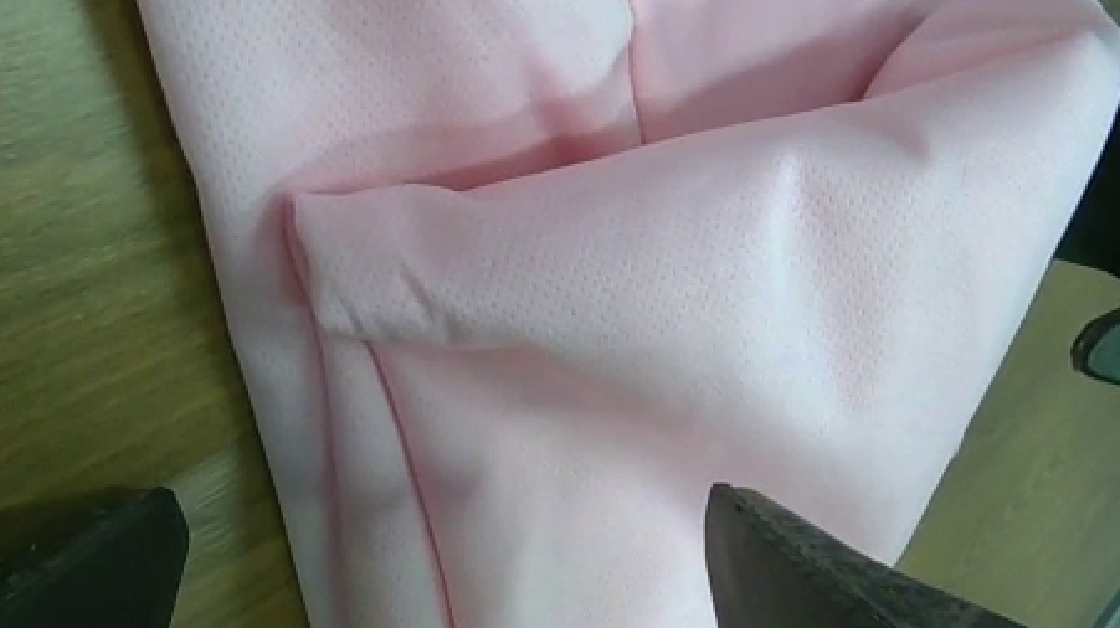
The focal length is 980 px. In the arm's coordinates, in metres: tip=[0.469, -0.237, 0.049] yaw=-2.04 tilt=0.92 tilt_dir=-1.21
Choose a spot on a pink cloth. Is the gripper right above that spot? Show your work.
Pink cloth: at (629, 179)
Where the gripper would land: (420, 495)
Gap right in the image: about 0.030 m
Gap up in the image: about 0.048 m
Image right, in the arm's axes = (cos(yaw), sin(yaw)) = (cos(-2.04), sin(-2.04)) = (-0.452, -0.892)
Image up, in the arm's axes = (-sin(yaw), cos(yaw)) = (0.892, -0.452)
Move = gap right * image right + gap up * image up = 0.030 * (-0.452, -0.892) + 0.048 * (0.892, -0.452) = (0.029, -0.048) m
New position = tip + move = (0.469, -0.237) + (0.029, -0.048) = (0.498, -0.285) m
Length of the move = sqrt(0.029^2 + (-0.048)^2) = 0.056 m
Lined up (within 0.02 m)? 0.056 >= 0.02, so no
